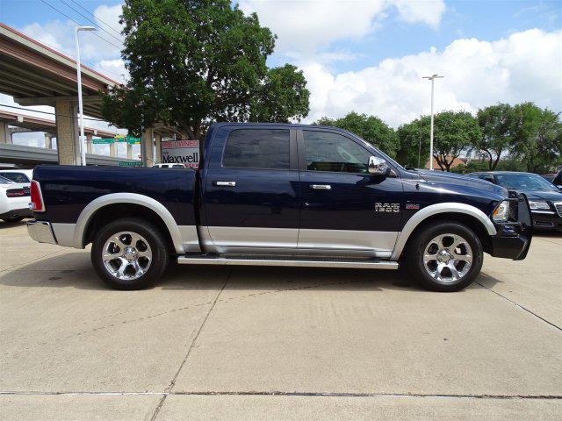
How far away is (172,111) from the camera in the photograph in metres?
20.6

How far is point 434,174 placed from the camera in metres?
4.96

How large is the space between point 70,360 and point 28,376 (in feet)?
0.96

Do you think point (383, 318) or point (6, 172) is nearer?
point (383, 318)

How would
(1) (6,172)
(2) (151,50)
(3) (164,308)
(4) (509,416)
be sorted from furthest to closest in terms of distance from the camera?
(2) (151,50)
(1) (6,172)
(3) (164,308)
(4) (509,416)

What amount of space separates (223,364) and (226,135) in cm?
285

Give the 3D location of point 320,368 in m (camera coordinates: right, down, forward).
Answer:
(0.30, 1.19, 3.03)

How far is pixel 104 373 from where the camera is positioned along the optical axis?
117 inches

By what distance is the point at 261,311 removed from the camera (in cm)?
415

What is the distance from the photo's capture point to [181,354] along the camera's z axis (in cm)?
323

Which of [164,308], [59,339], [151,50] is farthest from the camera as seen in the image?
[151,50]

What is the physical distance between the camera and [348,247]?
4824 mm

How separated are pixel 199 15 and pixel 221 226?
17.5m

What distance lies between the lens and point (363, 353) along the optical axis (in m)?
3.26

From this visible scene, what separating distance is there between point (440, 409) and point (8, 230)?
432 inches

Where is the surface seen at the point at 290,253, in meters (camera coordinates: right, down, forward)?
(0.11, 0.53, 4.90)

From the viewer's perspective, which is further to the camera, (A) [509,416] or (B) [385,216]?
(B) [385,216]

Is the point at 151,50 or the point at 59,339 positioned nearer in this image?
the point at 59,339

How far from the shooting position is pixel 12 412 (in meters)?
2.50

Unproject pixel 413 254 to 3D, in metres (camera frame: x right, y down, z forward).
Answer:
(1.56, 0.52, 4.78)

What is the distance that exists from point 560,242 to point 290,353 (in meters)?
7.73

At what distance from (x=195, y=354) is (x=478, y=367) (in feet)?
7.18

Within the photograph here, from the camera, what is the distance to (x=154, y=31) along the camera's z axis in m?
18.0
